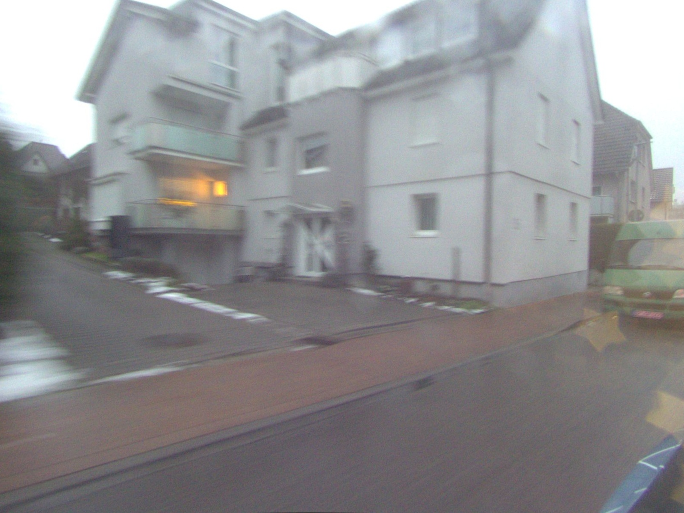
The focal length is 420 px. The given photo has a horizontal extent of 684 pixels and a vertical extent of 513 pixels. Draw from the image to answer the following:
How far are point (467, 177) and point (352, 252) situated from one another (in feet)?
13.3

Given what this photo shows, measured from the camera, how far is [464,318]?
927 centimetres

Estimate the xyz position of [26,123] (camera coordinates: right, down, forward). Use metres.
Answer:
(-3.40, -1.38, 4.33)

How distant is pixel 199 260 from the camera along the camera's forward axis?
18.6 metres

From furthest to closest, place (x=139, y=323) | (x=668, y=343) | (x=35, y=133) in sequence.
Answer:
(x=668, y=343) > (x=139, y=323) > (x=35, y=133)

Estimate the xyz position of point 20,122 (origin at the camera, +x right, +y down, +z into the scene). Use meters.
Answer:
(-3.41, -1.37, 4.25)

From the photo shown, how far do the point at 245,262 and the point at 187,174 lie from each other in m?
4.36

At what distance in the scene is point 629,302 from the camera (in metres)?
9.96

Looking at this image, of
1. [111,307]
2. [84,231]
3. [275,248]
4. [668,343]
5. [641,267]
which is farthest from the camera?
[84,231]

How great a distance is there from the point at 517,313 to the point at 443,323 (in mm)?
2700

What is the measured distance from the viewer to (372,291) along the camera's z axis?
12.0 meters

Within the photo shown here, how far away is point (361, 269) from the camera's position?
13.8 metres

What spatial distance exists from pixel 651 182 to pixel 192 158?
3174cm

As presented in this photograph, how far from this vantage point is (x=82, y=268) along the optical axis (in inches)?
573

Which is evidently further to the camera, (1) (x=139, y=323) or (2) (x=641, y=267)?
(2) (x=641, y=267)

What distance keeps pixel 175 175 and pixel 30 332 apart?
12585mm

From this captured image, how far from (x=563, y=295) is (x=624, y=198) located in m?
14.9

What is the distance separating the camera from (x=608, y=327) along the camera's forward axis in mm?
9728

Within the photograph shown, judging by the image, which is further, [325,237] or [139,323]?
[325,237]

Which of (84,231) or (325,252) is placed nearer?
(325,252)

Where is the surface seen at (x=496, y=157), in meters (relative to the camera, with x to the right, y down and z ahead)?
(3.94, -2.43, 11.17)

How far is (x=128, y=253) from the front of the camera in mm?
16411

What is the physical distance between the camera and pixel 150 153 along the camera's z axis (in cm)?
1515
